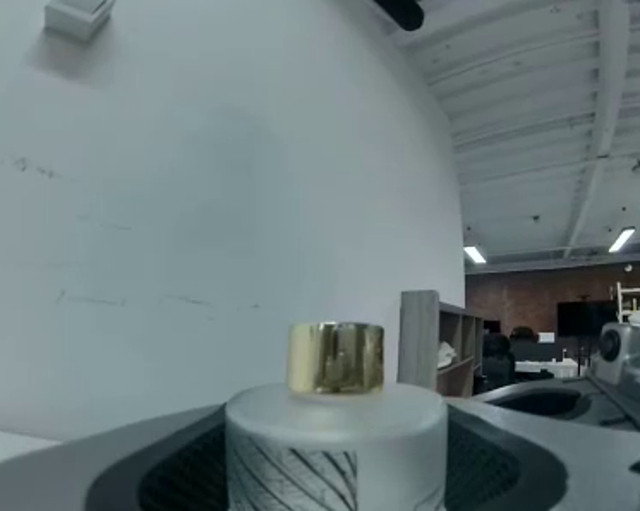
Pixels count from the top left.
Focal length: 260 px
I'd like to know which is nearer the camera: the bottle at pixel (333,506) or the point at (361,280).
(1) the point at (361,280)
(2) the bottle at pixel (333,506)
2
